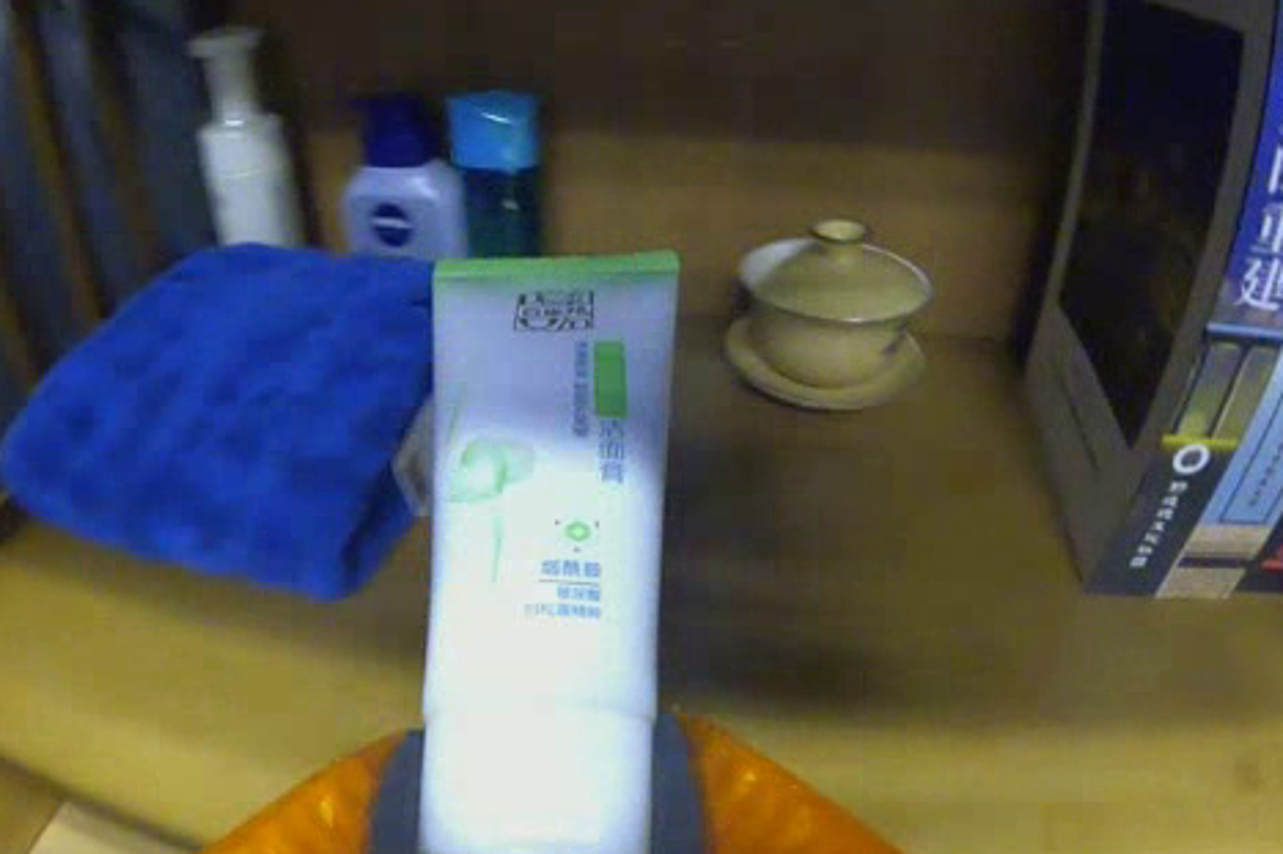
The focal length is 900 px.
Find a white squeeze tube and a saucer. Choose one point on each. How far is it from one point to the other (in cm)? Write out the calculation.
White squeeze tube: at (553, 322), depth ≈ 14.2 cm
Saucer: at (897, 377), depth ≈ 39.3 cm
Gap across the image ≈ 16.4 cm
Depth gap = 39.3 - 14.2 = 25.1 cm
Straight-line distance = sqrt(gap across the image^2 + depth gap^2) = sqrt(16.4^2 + 25.1^2) = 30.0 cm
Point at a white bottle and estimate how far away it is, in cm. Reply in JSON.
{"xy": [248, 144], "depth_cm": 43.1}
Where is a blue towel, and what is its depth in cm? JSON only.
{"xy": [212, 427], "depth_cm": 31.6}
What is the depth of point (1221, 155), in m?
0.197
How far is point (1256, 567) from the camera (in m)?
0.248
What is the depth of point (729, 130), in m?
0.416
